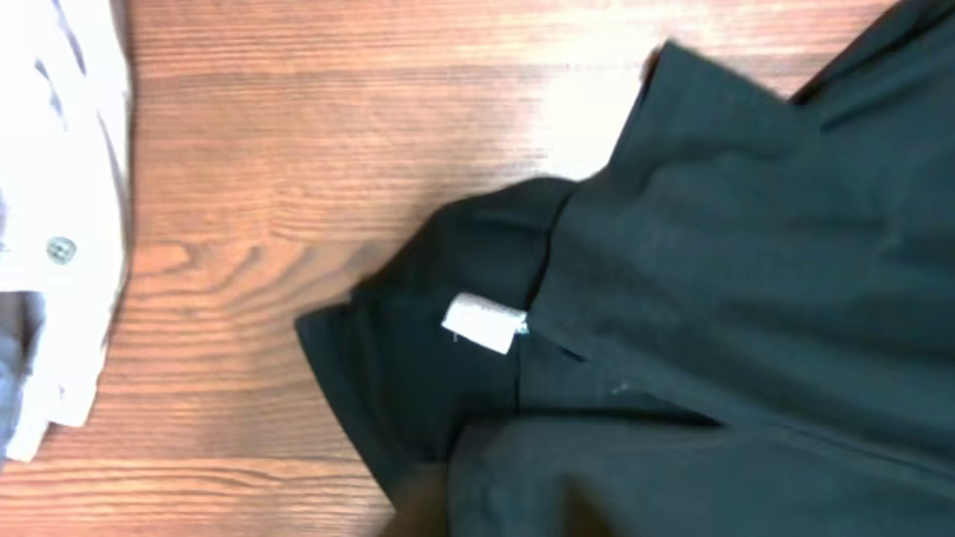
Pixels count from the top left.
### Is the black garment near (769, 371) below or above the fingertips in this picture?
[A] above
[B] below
[A]

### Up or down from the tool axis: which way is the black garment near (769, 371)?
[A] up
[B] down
[B]

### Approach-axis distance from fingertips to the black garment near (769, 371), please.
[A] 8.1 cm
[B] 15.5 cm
[B]

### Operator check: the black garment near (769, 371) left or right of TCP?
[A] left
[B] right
[B]

